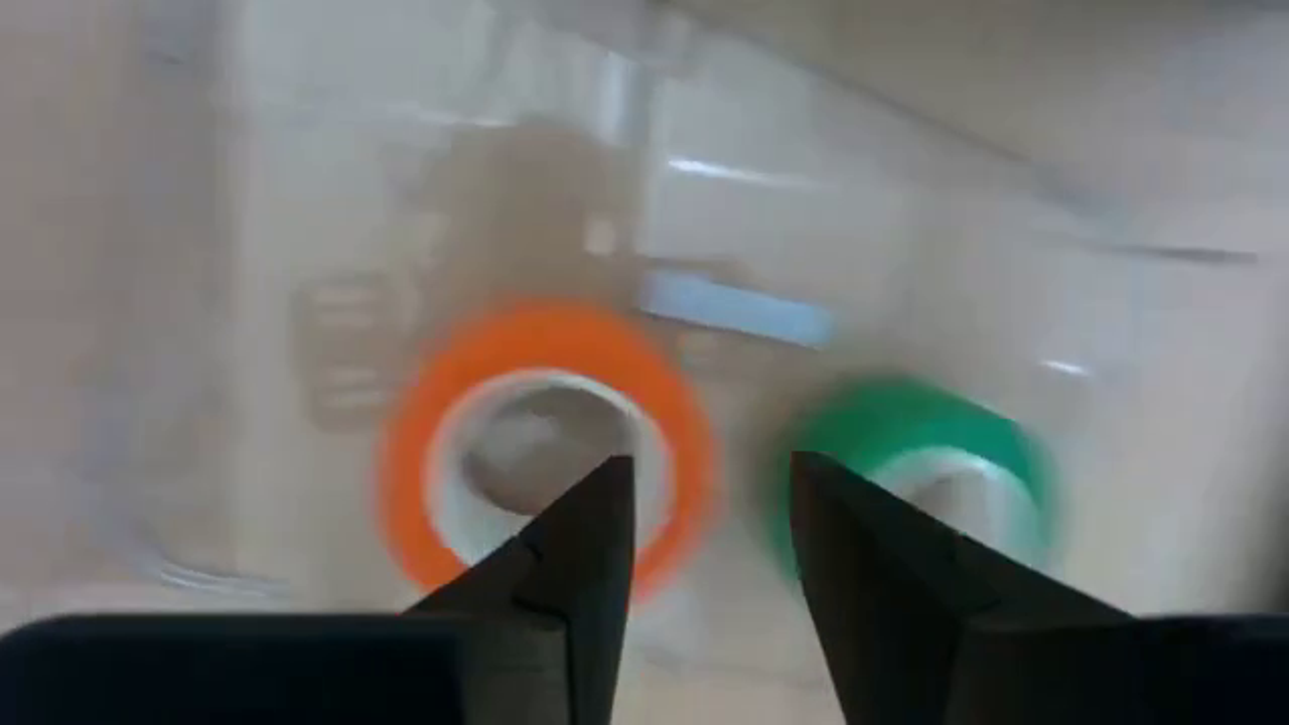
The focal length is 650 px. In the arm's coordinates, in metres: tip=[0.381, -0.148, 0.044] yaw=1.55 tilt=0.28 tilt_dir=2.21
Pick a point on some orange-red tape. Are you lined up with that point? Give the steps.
Orange-red tape: at (548, 454)
Where the gripper would land: (656, 414)
Error right in the image ≈ -0.024 m
Error up in the image ≈ -0.010 m
Image right, in the arm's axes = (cos(yaw), sin(yaw)) = (cos(1.55), sin(1.55)) = (0.021, 1.000)
Image up, in the arm's axes = (-sin(yaw), cos(yaw)) = (-1.000, 0.021)
Move = error right · image right + error up · image up = -0.024 · (0.021, 1.000) + (-0.010) · (-1.000, 0.021) = (0.009, -0.024) m
Goal = tip + move = (0.381, -0.148) + (0.009, -0.024) = (0.390, -0.172) m
Distance to move = √(0.009² + (-0.024)²) = 0.026 m
Lined up (within 0.02 m)? 0.026 ≥ 0.02, so no
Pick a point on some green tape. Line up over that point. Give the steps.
Green tape: at (917, 468)
Where the gripper would land: (656, 414)
Error right in the image ≈ 0.057 m
Error up in the image ≈ -0.011 m
Image right, in the arm's axes = (cos(yaw), sin(yaw)) = (cos(1.55), sin(1.55)) = (0.021, 1.000)
Image up, in the arm's axes = (-sin(yaw), cos(yaw)) = (-1.000, 0.021)
Move = error right · image right + error up · image up = 0.057 · (0.021, 1.000) + (-0.011) · (-1.000, 0.021) = (0.012, 0.057) m
Goal = tip + move = (0.381, -0.148) + (0.012, 0.057) = (0.393, -0.091) m
Distance to move = √(0.012² + 0.057²) = 0.058 m
Already lined up (within 0.02 m)? 0.058 ≥ 0.02, so no
